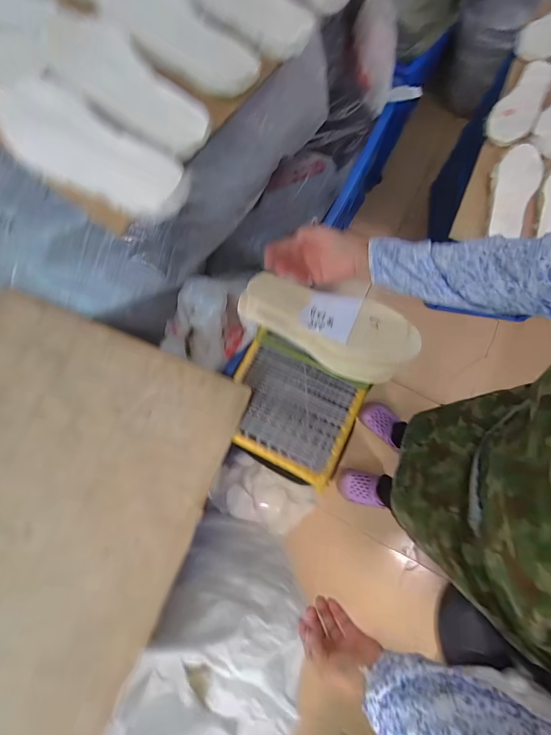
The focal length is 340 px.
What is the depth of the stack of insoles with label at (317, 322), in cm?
60.7
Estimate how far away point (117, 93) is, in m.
0.402
